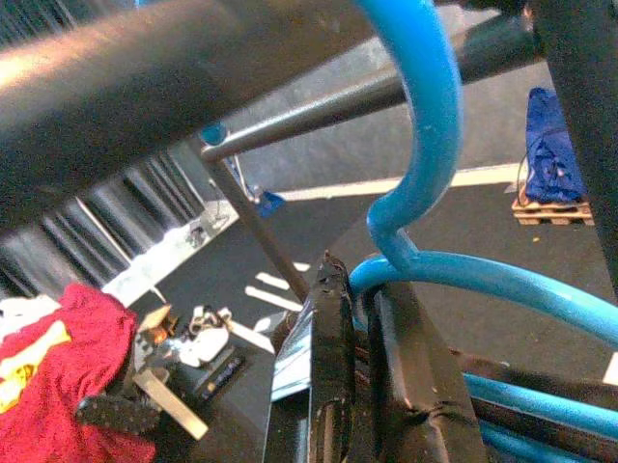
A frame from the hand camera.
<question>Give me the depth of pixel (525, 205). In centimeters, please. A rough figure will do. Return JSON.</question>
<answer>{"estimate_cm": 116}</answer>
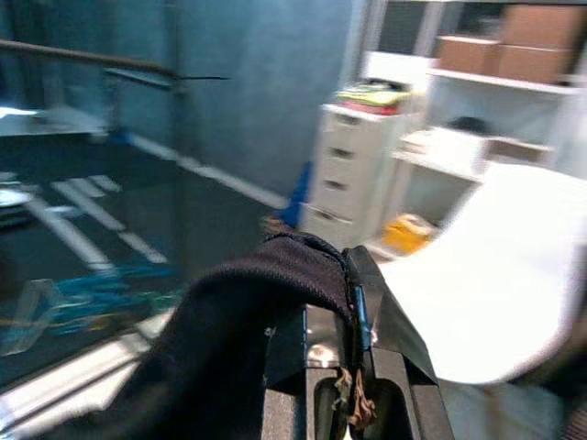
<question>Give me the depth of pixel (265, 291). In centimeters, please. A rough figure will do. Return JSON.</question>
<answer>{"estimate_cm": 9}</answer>
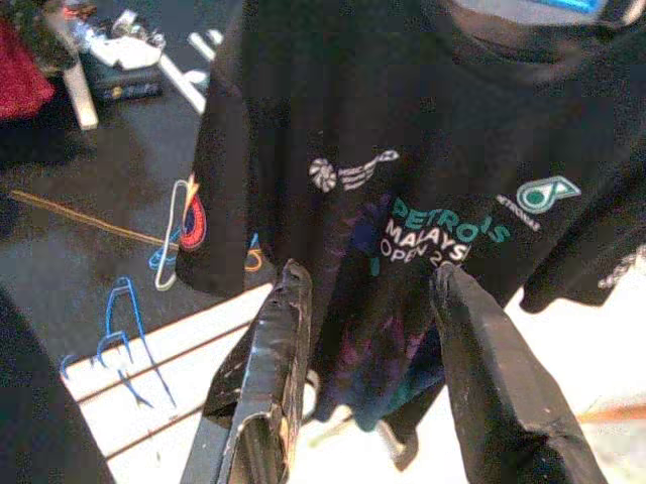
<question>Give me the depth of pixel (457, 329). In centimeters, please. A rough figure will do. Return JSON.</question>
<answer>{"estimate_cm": 9}</answer>
